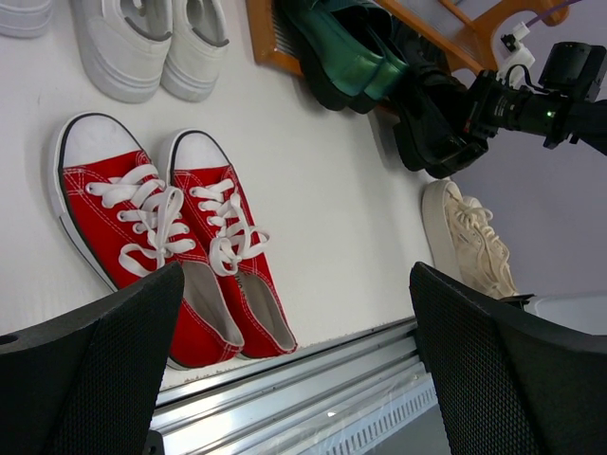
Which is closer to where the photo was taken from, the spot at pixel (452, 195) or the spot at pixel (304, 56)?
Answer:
spot at pixel (304, 56)
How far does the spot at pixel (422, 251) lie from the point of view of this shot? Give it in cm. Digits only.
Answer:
68.7
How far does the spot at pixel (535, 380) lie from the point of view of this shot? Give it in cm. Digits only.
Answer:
7.3
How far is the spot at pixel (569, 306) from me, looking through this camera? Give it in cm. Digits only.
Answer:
50.4
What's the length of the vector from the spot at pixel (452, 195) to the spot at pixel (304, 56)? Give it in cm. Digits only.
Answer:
38.3
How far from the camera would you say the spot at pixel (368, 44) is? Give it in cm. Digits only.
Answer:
54.5
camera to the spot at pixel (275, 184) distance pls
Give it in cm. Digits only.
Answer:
49.0
